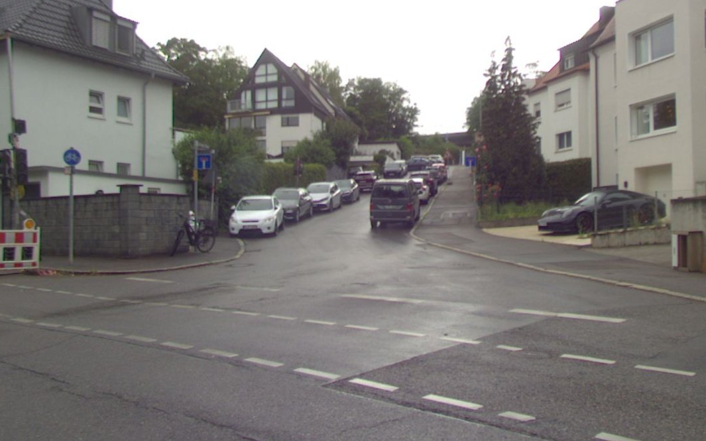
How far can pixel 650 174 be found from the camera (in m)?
28.0

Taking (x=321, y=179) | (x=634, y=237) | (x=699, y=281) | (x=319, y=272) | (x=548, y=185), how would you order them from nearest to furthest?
1. (x=699, y=281)
2. (x=319, y=272)
3. (x=634, y=237)
4. (x=548, y=185)
5. (x=321, y=179)

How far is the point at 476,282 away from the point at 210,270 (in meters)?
7.11

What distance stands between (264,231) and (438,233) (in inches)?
269

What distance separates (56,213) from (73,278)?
5359mm

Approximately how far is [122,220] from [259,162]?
12377 millimetres

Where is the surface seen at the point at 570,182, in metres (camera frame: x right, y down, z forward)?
(11.38, -1.92, 34.29)

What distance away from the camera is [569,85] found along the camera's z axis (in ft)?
146

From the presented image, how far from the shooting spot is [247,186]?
30.0m

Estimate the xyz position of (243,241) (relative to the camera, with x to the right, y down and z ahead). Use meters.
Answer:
(-4.00, 0.73, 24.39)

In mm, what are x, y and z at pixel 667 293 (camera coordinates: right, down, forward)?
(4855, 1090, 10154)

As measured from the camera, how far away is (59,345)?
86.8 feet

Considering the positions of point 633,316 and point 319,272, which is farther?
point 319,272

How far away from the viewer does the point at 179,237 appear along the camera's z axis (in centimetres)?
1865

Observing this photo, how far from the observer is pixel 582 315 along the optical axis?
8324 millimetres

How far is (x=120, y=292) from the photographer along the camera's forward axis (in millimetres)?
12216

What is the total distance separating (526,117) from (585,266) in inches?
761

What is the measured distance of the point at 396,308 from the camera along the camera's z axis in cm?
944

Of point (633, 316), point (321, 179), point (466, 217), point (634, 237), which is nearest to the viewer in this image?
point (633, 316)

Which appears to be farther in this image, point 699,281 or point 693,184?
point 693,184

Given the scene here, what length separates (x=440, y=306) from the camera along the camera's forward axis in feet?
31.4

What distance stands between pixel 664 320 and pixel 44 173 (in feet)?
67.4

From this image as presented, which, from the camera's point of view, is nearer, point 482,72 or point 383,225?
point 383,225
